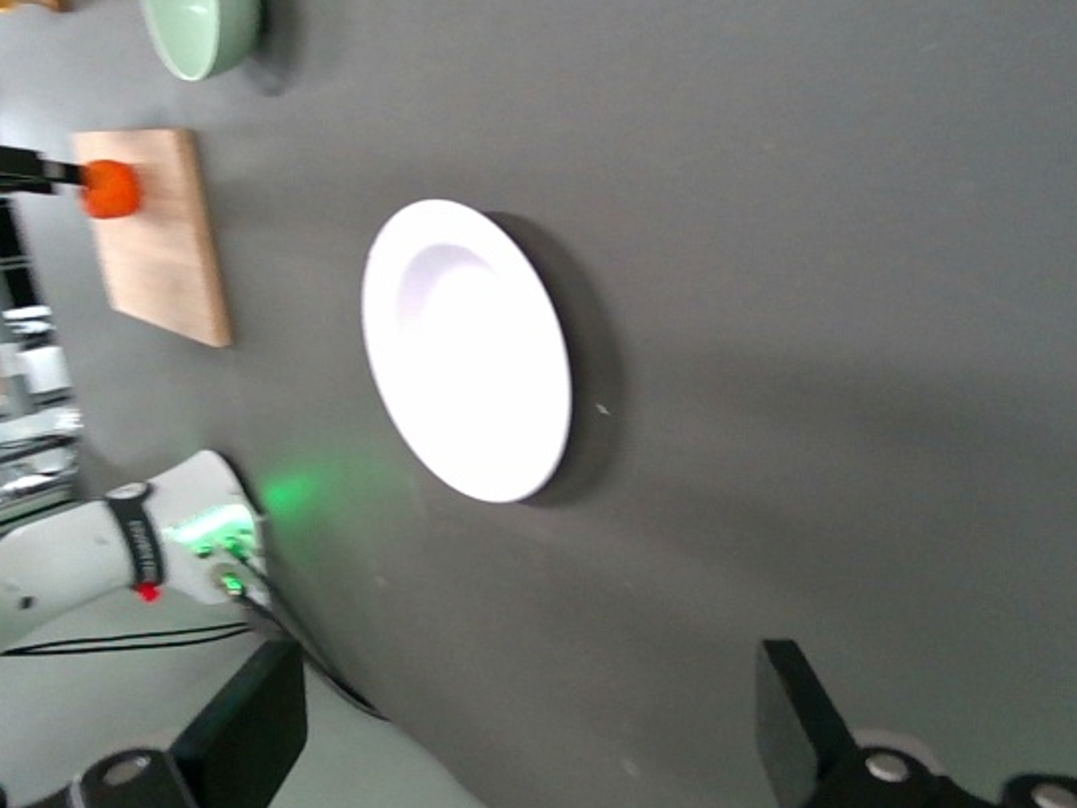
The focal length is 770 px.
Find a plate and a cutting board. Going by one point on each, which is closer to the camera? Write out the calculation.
Plate: pixel (465, 340), depth ≈ 57.7 cm
Cutting board: pixel (158, 266), depth ≈ 93.9 cm
Depths: 57.7 < 93.9
Answer: plate
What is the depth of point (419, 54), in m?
0.534
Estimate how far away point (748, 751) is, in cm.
50.3
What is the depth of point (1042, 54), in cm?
29.8
